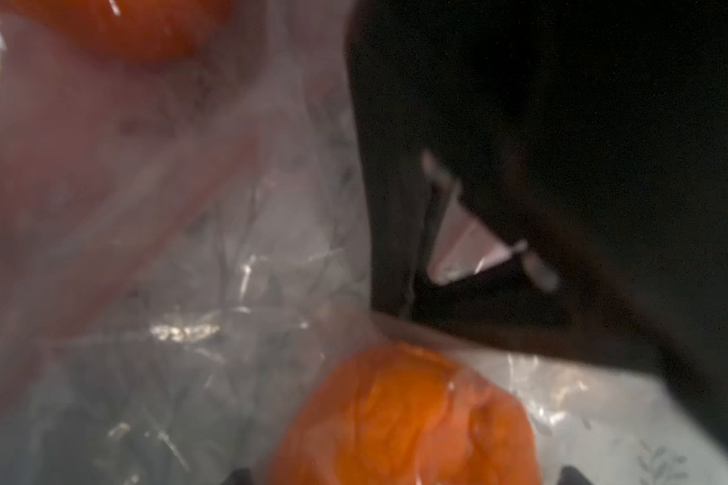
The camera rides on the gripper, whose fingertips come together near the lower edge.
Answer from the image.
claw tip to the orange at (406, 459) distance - 2.3 centimetres
